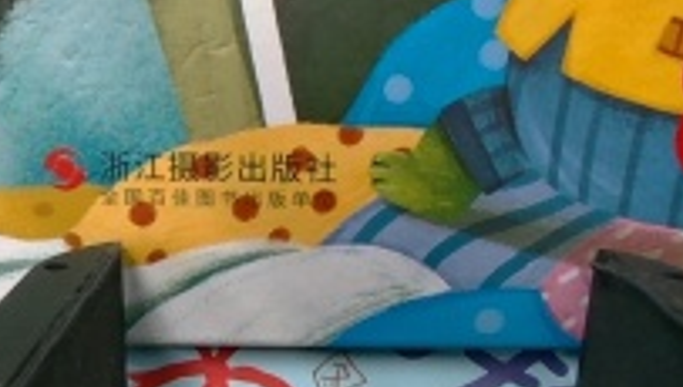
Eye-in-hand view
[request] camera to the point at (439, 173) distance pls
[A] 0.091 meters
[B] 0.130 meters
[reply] [A] 0.091 meters
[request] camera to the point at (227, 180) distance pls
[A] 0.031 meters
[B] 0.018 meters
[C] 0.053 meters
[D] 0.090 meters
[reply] [D] 0.090 meters
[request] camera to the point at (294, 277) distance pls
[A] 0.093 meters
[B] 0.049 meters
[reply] [A] 0.093 meters
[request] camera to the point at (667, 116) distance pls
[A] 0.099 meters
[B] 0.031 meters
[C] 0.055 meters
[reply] [A] 0.099 meters
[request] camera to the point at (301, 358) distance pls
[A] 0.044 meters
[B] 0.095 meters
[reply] [B] 0.095 meters
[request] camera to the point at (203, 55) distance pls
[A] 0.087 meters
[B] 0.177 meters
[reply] [A] 0.087 meters
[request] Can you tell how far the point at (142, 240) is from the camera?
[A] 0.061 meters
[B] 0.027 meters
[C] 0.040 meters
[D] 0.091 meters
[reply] [D] 0.091 meters
